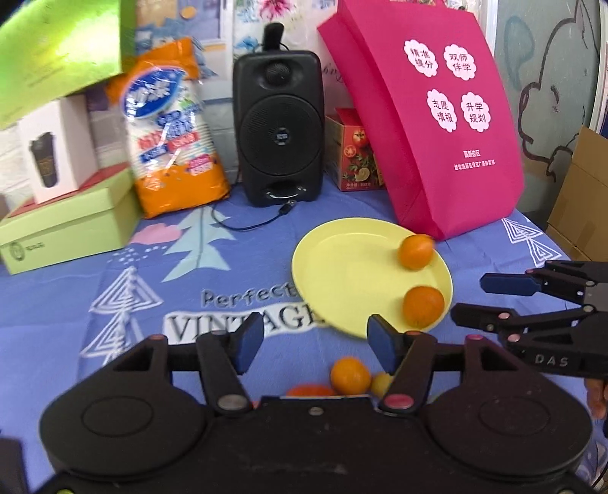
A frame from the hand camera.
Relative to the camera, the black speaker at (279, 129) sits at a depth of 35.8 cm.
The z-distance from the camera to the yellow plate at (342, 262) is 33.6 cm.
The distance from the camera to the pink bag at (436, 125) is 35.2 cm.
Point (328, 350) lies at roughly 25.1 cm from the camera.
Comparing how far the orange cup pack at (171, 133) and the red carton at (351, 155) are from the camera, the farther is the red carton.
The estimated distance from point (99, 139) to the pink bag at (436, 125) is 55.5 cm.
